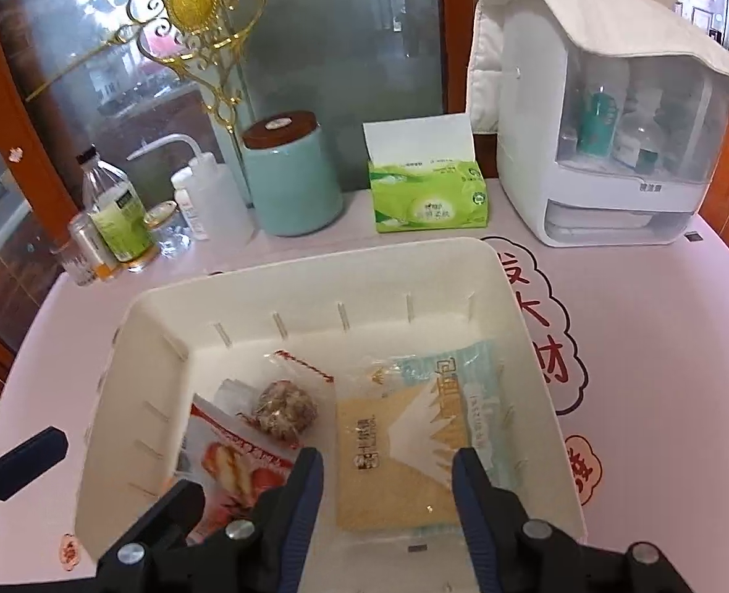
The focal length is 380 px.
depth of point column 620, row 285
34.4 centimeters.
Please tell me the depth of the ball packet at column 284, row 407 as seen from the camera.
26.7 centimeters.
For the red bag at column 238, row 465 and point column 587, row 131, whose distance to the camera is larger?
Point column 587, row 131.
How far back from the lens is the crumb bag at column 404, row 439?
23.7 centimeters.
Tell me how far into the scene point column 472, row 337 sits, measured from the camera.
31.9 centimeters.
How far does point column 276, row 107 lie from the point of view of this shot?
45.8 centimeters.
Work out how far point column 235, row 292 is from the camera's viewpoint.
30.8 centimeters.
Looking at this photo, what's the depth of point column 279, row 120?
40.4 centimeters.
